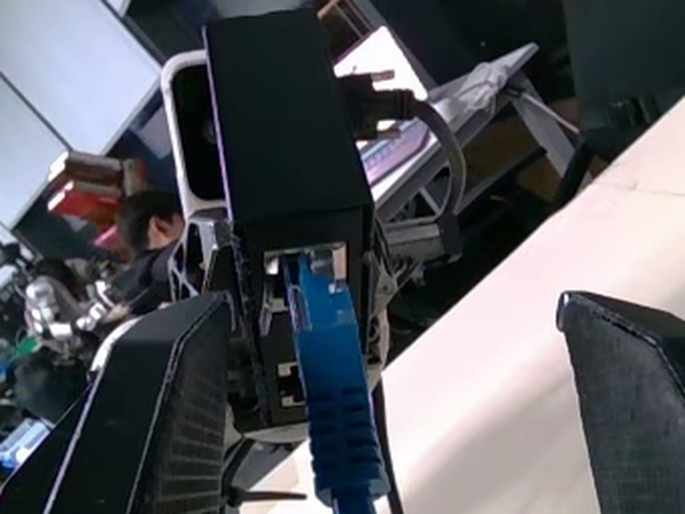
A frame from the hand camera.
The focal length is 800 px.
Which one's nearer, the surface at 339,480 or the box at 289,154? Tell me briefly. The surface at 339,480 is closer.
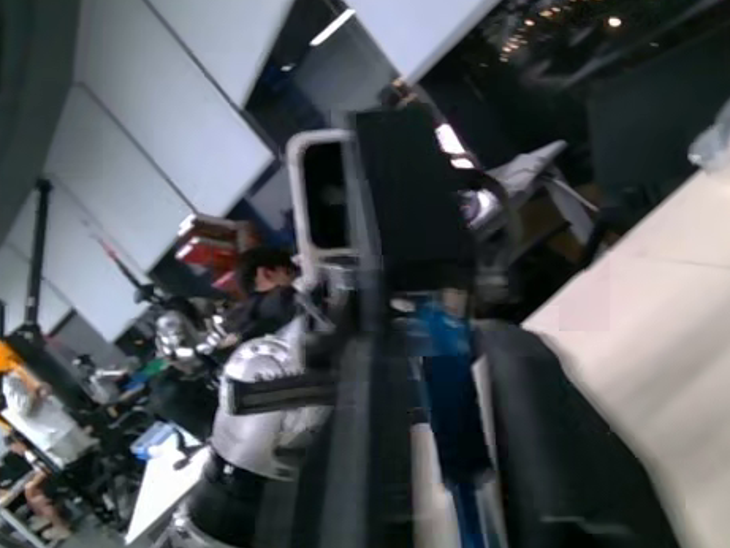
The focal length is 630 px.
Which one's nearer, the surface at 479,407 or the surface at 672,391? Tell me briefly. The surface at 479,407 is closer.
